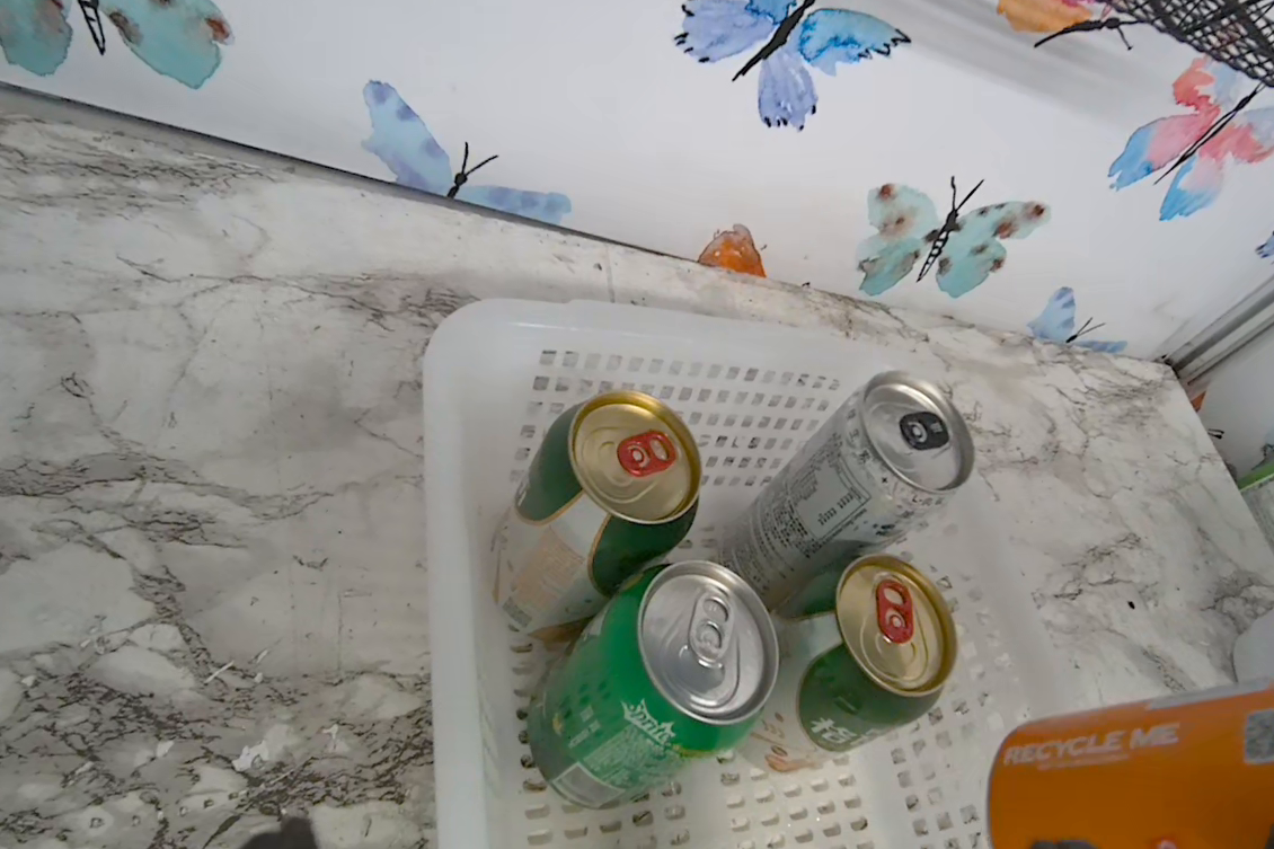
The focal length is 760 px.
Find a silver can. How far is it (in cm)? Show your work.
Position in the image: (877, 469)
Endpoints: (803, 447), (895, 539)
Span in pixels = sqrt((895 - 803)^2 + (539 - 447)^2) = 130 px
Real span ≈ 5.1 cm
Depth = focal length * real span / span in pixels = 760 * 5.1 / 130 = 29.8 cm
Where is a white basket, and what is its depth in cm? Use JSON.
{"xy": [870, 831], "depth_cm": 37.2}
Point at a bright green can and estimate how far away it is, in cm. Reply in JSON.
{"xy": [660, 686], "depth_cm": 24.2}
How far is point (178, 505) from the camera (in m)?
0.33
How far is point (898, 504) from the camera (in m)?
0.30
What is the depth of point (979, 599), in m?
0.36
